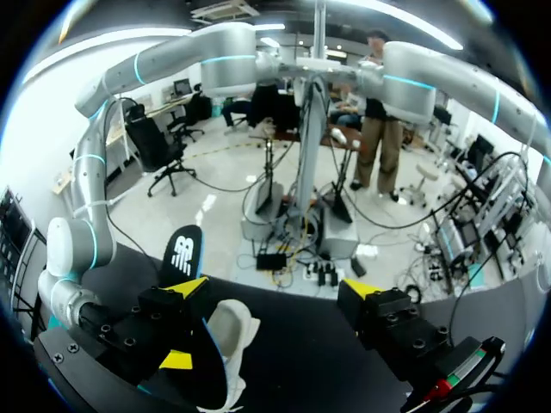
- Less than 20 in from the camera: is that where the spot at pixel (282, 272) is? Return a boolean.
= False
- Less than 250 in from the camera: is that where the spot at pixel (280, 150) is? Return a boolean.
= True
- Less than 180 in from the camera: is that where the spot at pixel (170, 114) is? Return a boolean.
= True
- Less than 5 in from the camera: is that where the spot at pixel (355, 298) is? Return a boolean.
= True
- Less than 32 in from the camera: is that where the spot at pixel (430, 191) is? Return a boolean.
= False
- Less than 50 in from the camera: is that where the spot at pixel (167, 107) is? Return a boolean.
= False
